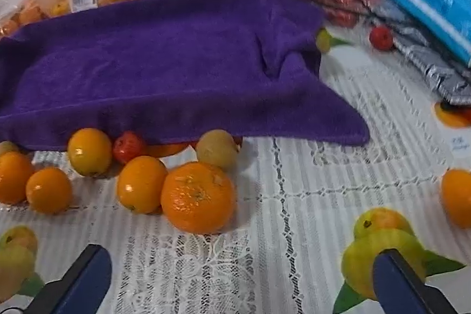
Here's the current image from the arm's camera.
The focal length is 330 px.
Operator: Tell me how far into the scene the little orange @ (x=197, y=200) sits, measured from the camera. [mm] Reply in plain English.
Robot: The camera sees the little orange @ (x=197, y=200) at a depth of 176 mm.
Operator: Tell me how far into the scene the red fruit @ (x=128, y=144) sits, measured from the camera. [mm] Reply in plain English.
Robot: The camera sees the red fruit @ (x=128, y=144) at a depth of 218 mm.
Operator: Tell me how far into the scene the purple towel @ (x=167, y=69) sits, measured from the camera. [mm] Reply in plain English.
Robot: The camera sees the purple towel @ (x=167, y=69) at a depth of 302 mm.
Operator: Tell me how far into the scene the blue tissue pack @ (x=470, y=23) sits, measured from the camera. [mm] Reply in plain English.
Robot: The camera sees the blue tissue pack @ (x=470, y=23) at a depth of 251 mm.
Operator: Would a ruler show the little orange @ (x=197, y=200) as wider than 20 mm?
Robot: yes
